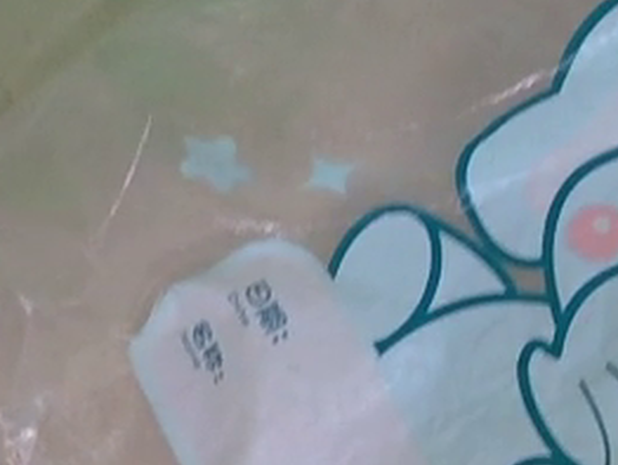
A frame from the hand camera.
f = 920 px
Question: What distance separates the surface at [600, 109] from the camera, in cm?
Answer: Looks like 23.3 cm.

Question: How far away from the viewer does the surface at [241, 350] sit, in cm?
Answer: Around 25.9 cm.

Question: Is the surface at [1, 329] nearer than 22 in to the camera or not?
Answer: Yes.

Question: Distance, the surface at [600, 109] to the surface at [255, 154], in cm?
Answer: 9.4 cm

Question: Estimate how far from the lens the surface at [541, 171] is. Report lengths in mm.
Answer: The depth is 239 mm.

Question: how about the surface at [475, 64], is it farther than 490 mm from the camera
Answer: No.

